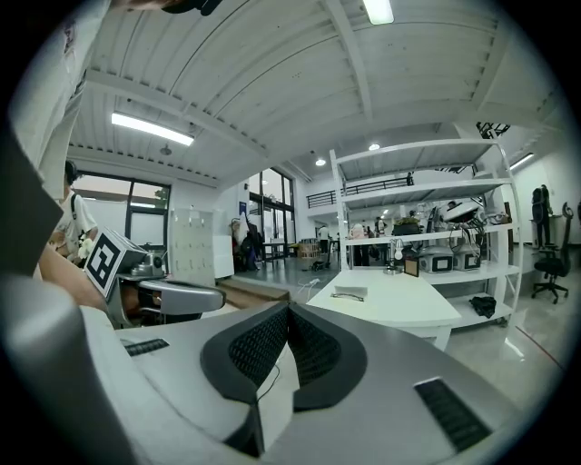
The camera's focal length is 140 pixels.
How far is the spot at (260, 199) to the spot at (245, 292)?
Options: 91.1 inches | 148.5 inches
148.5 inches
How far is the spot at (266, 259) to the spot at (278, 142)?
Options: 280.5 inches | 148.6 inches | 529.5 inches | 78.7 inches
148.6 inches
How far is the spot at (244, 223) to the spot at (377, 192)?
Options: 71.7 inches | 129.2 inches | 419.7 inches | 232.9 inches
129.2 inches
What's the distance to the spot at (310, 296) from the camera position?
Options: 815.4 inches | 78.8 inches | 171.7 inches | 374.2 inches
78.8 inches
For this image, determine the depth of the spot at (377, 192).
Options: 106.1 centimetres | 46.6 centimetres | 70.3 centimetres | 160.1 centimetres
106.1 centimetres
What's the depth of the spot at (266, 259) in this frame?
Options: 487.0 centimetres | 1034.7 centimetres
487.0 centimetres
